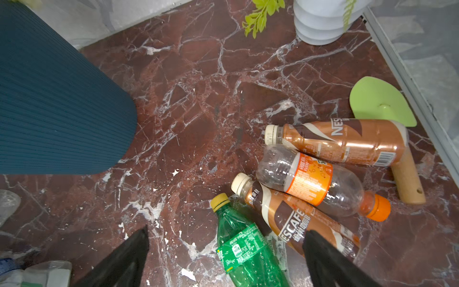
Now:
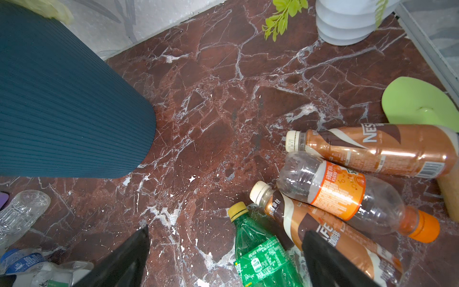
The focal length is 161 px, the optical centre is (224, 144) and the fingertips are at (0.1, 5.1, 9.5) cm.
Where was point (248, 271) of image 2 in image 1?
[229, 257]
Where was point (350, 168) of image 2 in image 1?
[321, 159]
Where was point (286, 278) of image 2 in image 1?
[264, 260]
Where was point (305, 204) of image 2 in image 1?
[281, 193]
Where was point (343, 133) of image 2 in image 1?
[315, 127]
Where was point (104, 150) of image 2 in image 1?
[80, 145]
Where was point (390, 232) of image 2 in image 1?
[352, 214]
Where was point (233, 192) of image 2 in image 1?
[216, 185]
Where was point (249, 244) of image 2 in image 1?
[231, 232]
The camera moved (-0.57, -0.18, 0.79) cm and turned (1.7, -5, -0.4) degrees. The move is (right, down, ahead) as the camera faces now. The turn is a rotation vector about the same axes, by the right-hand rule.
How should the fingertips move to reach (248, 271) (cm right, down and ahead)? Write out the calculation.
Match in image 1: (229, 257)
Lens distortion: small
Without the rotation = (229, 257) rotated by (-1.7, 5, 0.4) degrees = (243, 265)
Disparity in y = 265 - 271 = -6 px, too small to triangulate
Estimated depth: about 20.8 cm
Right of the camera: about 3.2 cm
Down from the camera: about 15.3 cm
Offset = (right, down, depth) - fingertips = (3.2, 15.3, 20.8) - (0.1, 5.1, 9.5) = (3.1, 10.2, 11.3) cm
Between the fingers? no
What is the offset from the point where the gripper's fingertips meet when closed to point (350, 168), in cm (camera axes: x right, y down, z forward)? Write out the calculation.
Match in image 1: (321, 159)
Lens distortion: small
Without the rotation = (321, 159) rotated by (-1.7, 5, 0.4) degrees = (342, 166)
Disparity in x = 342 - 350 = -8 px, too small to triangulate
Estimated depth: about 21.5 cm
Right of the camera: about 16.9 cm
Down from the camera: about 3.0 cm
Offset = (right, down, depth) - fingertips = (16.9, 3.0, 21.5) - (0.1, 5.1, 9.5) = (16.8, -2.1, 12.0) cm
Between the fingers? no
